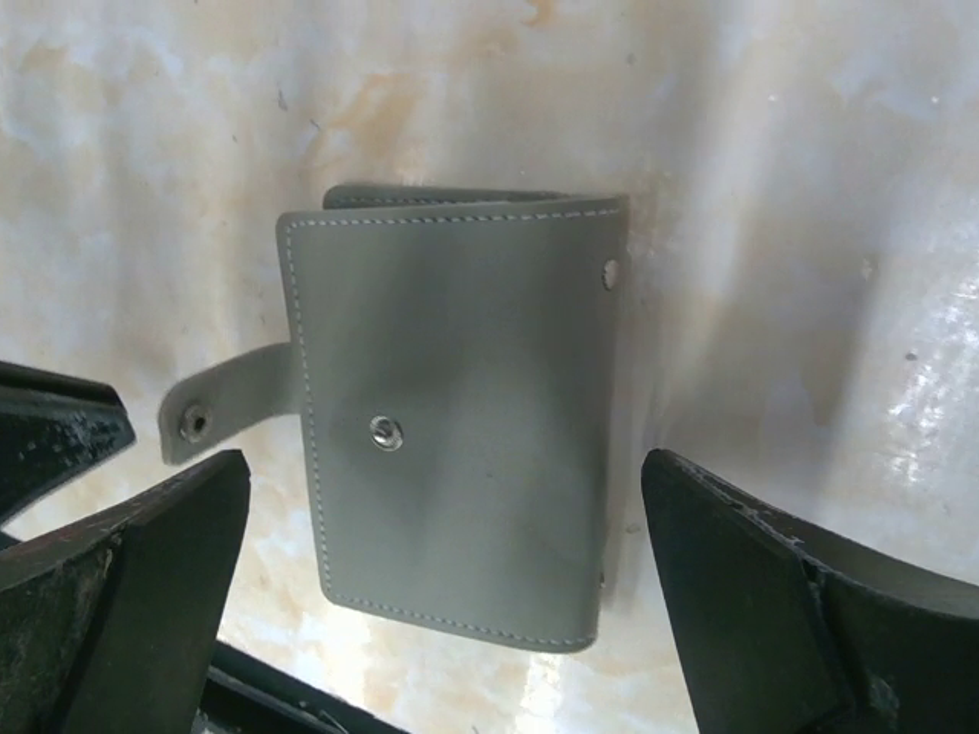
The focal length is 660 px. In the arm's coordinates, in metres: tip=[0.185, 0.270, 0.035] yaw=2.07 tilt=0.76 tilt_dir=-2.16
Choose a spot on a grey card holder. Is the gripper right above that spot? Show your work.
Grey card holder: pixel (441, 367)
Where the gripper would land: (452, 456)
Offset right in the picture ≈ -0.002 m
Offset up in the picture ≈ 0.021 m
Picture right, in the arm's axes = (cos(yaw), sin(yaw)) = (cos(2.07), sin(2.07)) = (-0.479, 0.878)
Picture up, in the arm's axes = (-sin(yaw), cos(yaw)) = (-0.878, -0.479)
Move = offset right * picture right + offset up * picture up = -0.002 * (-0.479, 0.878) + 0.021 * (-0.878, -0.479) = (-0.017, -0.012) m
Target = tip + move = (0.185, 0.270) + (-0.017, -0.012) = (0.168, 0.258) m
Length of the move = sqrt((-0.017)^2 + (-0.012)^2) = 0.021 m
Lined up (within 0.02 m)? 0.021 >= 0.02, so no
